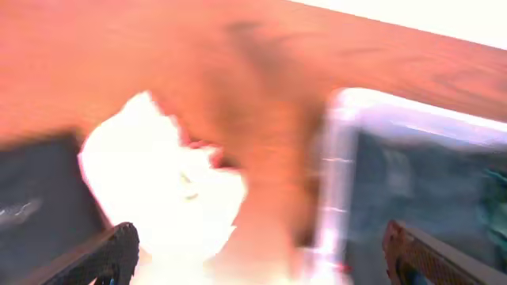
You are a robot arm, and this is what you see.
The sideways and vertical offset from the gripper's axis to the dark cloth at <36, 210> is 26.7 centimeters to the left and 13.8 centimeters down.
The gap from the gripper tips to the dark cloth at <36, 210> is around 34.5 centimeters.
